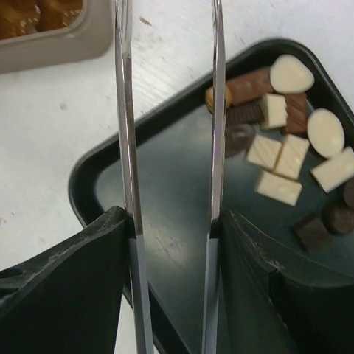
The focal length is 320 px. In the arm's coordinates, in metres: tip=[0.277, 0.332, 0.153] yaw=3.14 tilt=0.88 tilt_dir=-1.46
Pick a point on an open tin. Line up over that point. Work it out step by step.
Open tin: pixel (2, 55)
Where the gripper would land: (195, 196)
Error right in the picture ≈ -0.161 m
Error up in the picture ≈ 0.121 m
Picture right, in the arm's axes = (cos(yaw), sin(yaw)) = (cos(3.14), sin(3.14)) = (-1.000, 0.002)
Picture up, in the arm's axes = (-sin(yaw), cos(yaw)) = (-0.002, -1.000)
Move = error right × picture right + error up × picture up = -0.161 × (-1.000, 0.002) + 0.121 × (-0.002, -1.000) = (0.161, -0.121) m
Target = tip + move = (0.277, 0.332) + (0.161, -0.121) = (0.438, 0.211) m
Length of the move = √(0.161² + (-0.121)²) = 0.201 m
Lined up before the move (within 0.02 m)? 0.201 ≥ 0.02, so no
